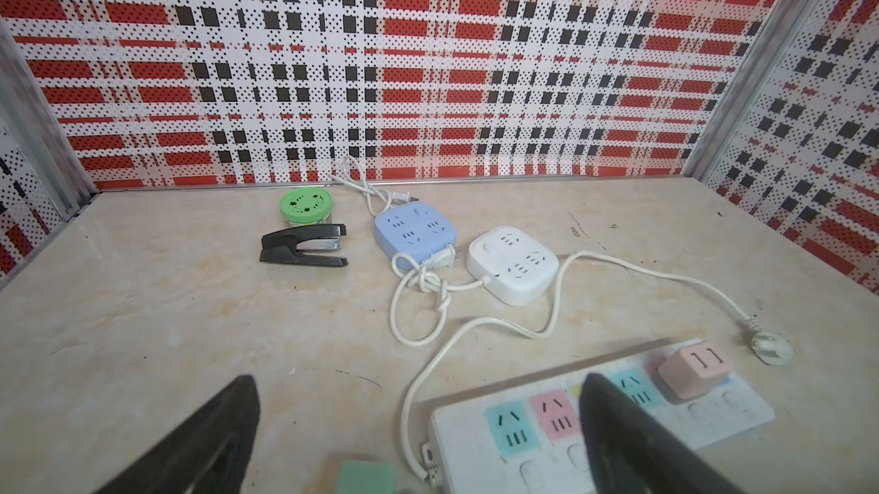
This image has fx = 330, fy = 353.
**Suppose the image were accidentally flipped top-to-bottom. On which side of centre would the pink plug @ (695, 370) then be, right or left?**
right

**If the wrist camera rolled 180 degrees about its lens axis, on which side of the pink plug @ (695, 370) would the white power strip @ (507, 449) appear, right or left?**
right

